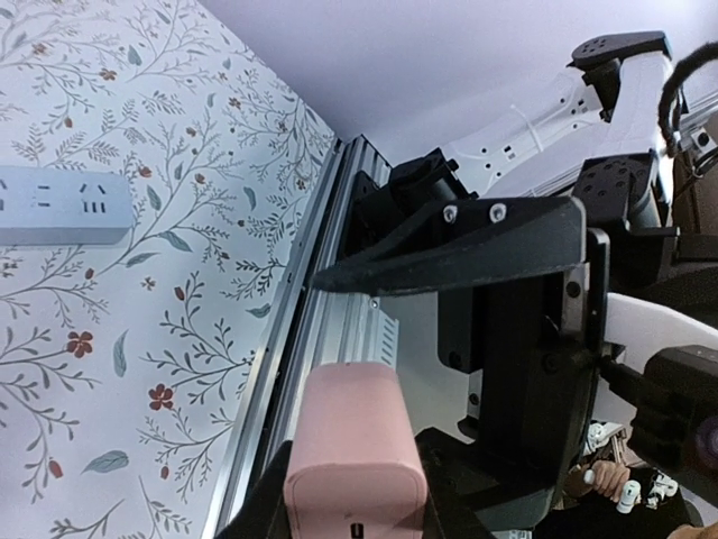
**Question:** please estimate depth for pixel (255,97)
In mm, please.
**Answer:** ~452 mm

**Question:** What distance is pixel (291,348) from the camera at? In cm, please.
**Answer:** ~33.0 cm

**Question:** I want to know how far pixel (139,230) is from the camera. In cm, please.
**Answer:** ~25.6 cm

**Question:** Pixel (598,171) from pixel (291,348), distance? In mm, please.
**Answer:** ~281 mm

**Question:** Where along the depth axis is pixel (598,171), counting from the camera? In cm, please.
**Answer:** ~21.3 cm

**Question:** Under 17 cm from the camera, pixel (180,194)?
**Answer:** No

